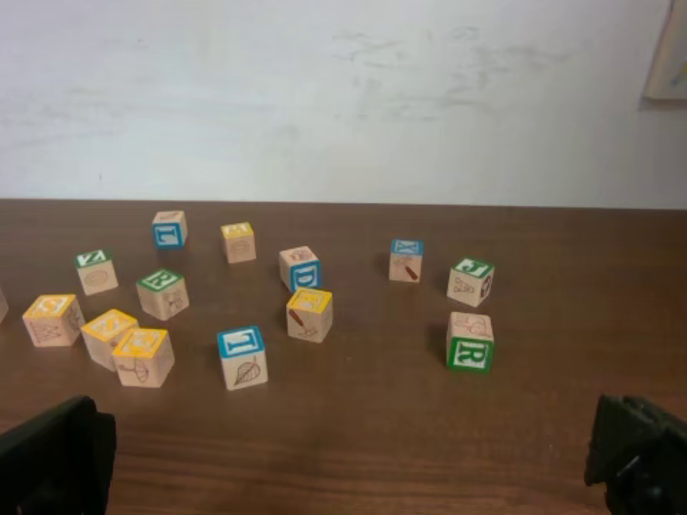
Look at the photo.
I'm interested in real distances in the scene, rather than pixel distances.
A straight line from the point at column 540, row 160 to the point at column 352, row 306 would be 34.4 cm long.
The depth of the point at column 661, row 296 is 44.2 cm.
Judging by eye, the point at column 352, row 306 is 42.2 cm from the camera.
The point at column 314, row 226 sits 56.6 cm from the camera.
